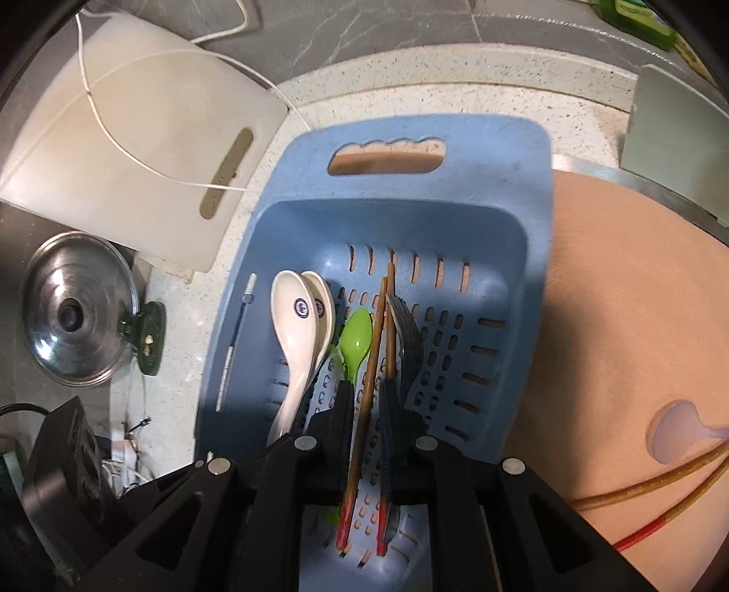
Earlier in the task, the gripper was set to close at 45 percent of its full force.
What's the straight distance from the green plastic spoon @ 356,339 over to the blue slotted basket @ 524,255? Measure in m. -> 0.130 m
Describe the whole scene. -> A blue slotted basket holding white spoons, a green spoon, chopsticks and other utensils sits partly on a peach-colored round surface. A white cutting board and a shiny round lid lie to the left, and more chopsticks and a pale spoon lie to the right. Black gripper fingers reach in from the bottom.
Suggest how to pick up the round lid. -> Grip the knob at its center.
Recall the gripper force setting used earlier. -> 45 percent of full force
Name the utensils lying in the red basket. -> The basket is blue, not red, and it holds spoons and chopsticks among other utensils.
